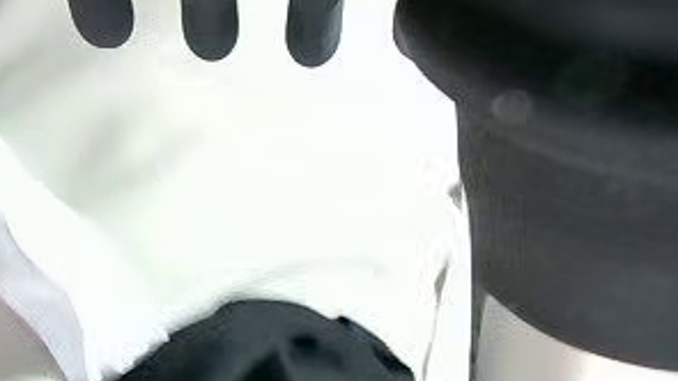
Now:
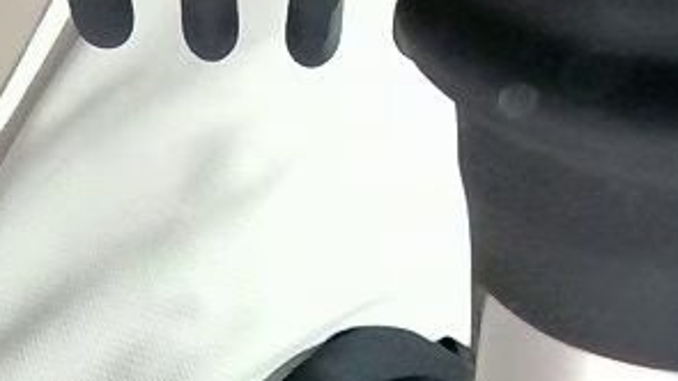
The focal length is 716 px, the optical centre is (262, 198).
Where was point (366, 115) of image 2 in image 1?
[267, 96]
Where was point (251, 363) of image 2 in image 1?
[144, 336]
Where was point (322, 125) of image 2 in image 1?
[223, 105]
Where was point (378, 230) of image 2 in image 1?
[276, 208]
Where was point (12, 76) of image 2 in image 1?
out of view
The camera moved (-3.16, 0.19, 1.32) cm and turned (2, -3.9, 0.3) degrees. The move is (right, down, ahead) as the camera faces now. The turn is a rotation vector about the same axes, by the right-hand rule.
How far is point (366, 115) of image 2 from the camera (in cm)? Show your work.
In image 1: (267, 96)
Lens distortion: small
Without the rotation = (267, 96) rotated by (-2, 3.9, -0.3) degrees = (315, 121)
Parallax in x = 315 - 366 = -51 px
Pixels from centre = 315 - 262 = 53 px
Depth = (focal length · move right - pixels from centre · move ahead) / parallax = (716 · (-3.16) - 53 · 1.32) / (-51) = (-2262.56 - 69.96) / (-51) = -2332.52 / (-51) = 45.7 cm
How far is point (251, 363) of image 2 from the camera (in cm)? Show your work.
In image 1: (144, 336)
Lens distortion: small
Without the rotation = (144, 336) rotated by (-2, 3.9, -0.3) degrees = (194, 361)
Parallax in x = 194 - 251 = -57 px
Pixels from centre = 194 - 262 = -68 px
Depth = (focal length · move right - pixels from centre · move ahead) / parallax = (716 · (-3.16) - (-68) · 1.32) / (-57) = (-2262.56 - (-89.76)) / (-57) = -2172.8 / (-57) = 38.1 cm
